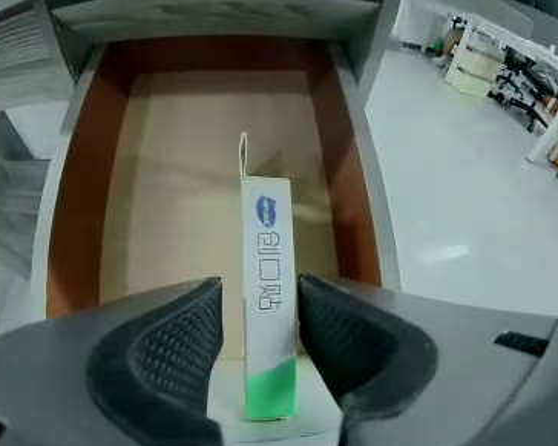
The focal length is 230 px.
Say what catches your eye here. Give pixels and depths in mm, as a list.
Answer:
- open desk drawer (143, 178): 166 mm

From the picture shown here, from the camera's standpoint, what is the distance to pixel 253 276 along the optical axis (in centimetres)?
9.9

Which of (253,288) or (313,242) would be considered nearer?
(253,288)

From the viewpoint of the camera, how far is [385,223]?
0.123 meters

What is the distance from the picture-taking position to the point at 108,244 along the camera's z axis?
0.153 metres

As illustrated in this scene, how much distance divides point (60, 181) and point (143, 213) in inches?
2.66

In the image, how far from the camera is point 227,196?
17.3 cm

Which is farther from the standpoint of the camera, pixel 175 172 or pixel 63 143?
pixel 175 172

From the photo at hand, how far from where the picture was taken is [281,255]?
0.331 feet

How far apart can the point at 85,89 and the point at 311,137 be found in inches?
7.18

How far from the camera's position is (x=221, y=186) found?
0.174 m

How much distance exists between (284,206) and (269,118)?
12.1 centimetres

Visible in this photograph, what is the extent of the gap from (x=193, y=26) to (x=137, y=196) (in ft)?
0.443

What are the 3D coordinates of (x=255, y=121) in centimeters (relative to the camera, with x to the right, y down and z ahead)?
(-2.0, -8.8, 18.7)

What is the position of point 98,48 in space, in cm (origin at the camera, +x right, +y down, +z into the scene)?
(-14.1, -13.0, 11.4)

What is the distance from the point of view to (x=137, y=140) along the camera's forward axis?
0.170m

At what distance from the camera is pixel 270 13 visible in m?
0.105
